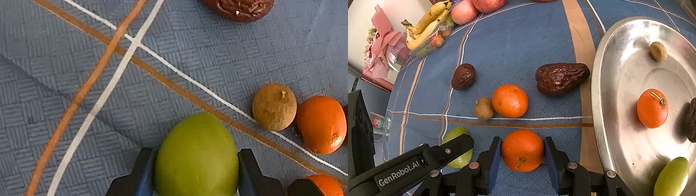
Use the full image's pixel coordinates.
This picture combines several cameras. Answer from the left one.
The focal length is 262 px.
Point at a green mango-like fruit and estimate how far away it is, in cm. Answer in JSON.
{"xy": [196, 167], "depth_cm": 10.1}
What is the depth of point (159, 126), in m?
0.128
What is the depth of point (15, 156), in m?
0.099
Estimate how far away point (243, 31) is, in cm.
15.6
